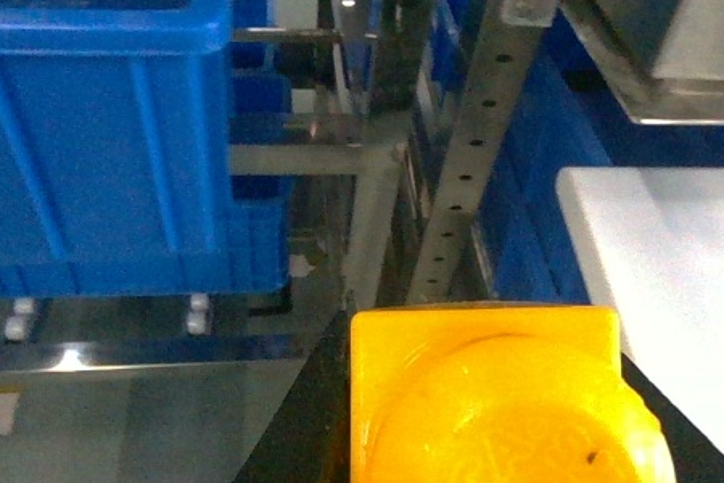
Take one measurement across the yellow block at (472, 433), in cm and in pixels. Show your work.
Physical size ≈ 3.1 cm
Endpoints: (349, 433), (662, 433)
Size in the image = 662 - 349 = 313 px
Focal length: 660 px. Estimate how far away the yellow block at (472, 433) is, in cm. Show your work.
Depth = focal length · physical size / size in the image = 660 · 3.1 / 313 = 6.5 cm
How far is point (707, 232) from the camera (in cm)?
45.0
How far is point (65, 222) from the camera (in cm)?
35.4
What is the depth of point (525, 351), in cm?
6.7
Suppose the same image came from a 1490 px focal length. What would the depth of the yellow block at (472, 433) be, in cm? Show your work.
Depth = focal length · physical size / size in the image = 1490 · 3.1 / 313 = 14.8 cm
